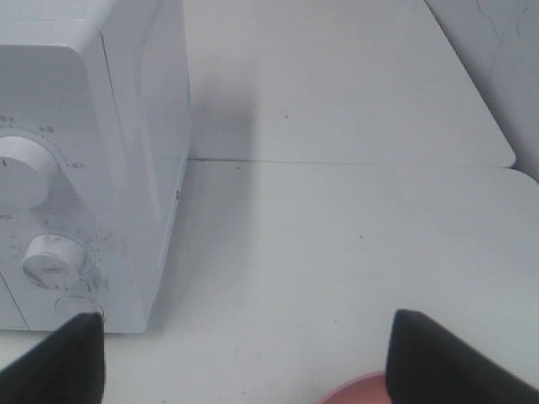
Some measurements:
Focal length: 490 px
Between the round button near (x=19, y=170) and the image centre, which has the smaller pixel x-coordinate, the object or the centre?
the object
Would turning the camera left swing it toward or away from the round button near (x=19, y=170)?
toward
